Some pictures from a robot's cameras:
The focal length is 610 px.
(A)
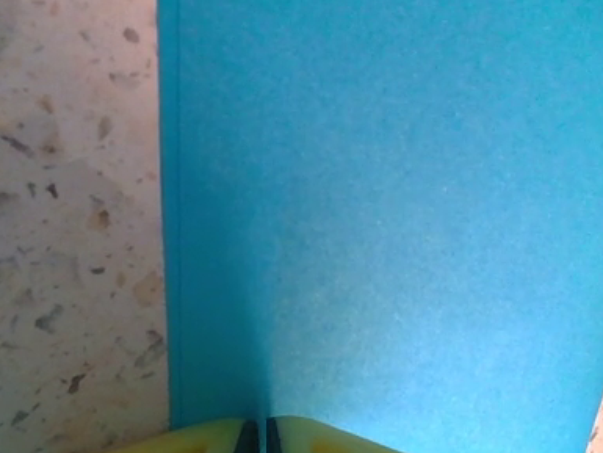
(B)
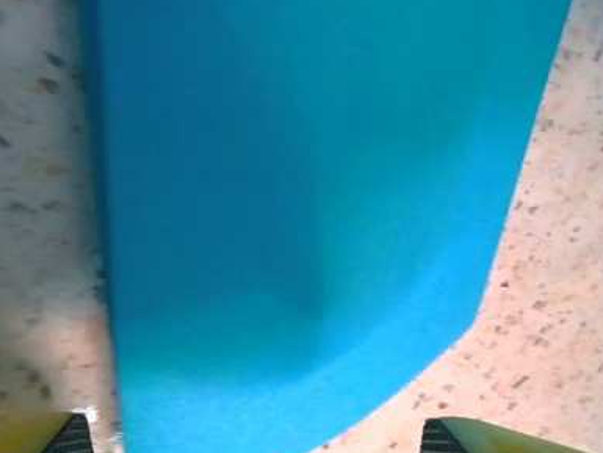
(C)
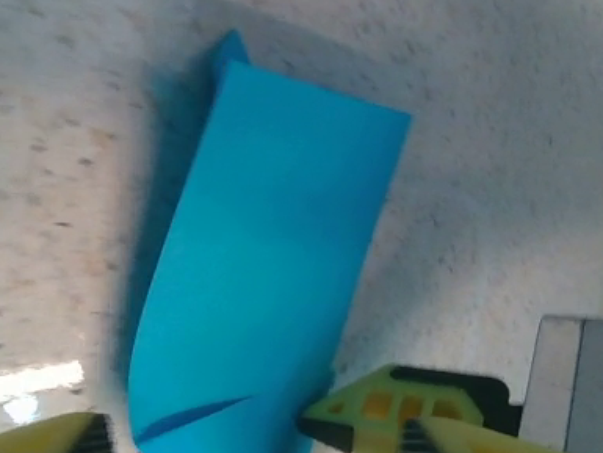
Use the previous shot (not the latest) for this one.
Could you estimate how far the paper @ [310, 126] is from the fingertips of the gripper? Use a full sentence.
Distance from the claw tips to the paper @ [310, 126] is estimated at 4.9 centimeters.

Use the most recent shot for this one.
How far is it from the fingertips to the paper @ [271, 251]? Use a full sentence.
The Euclidean distance from the gripper fingertips to the paper @ [271, 251] is 9.3 centimeters.

